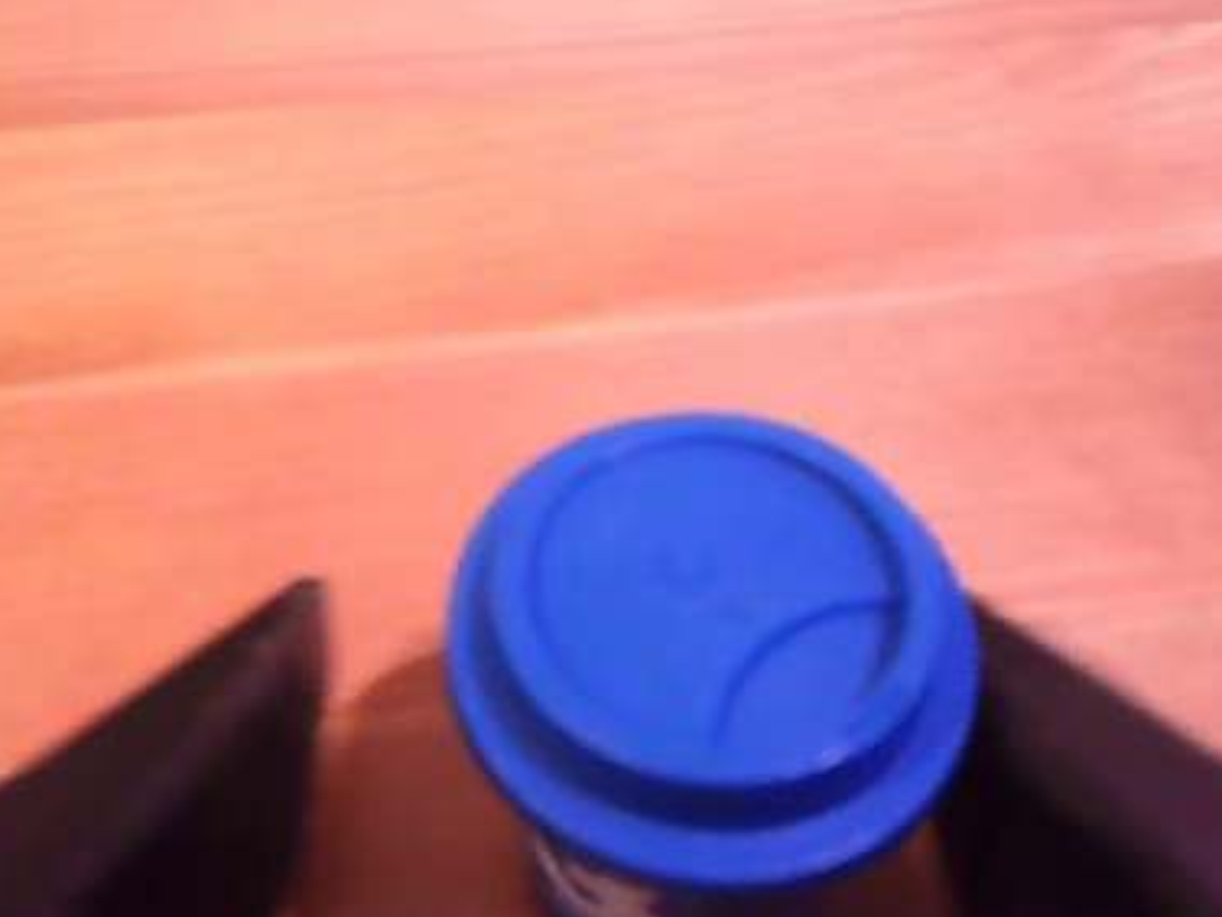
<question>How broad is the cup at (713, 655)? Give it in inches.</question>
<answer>1.3 in</answer>
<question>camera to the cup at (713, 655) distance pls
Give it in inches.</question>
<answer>3.7 in</answer>
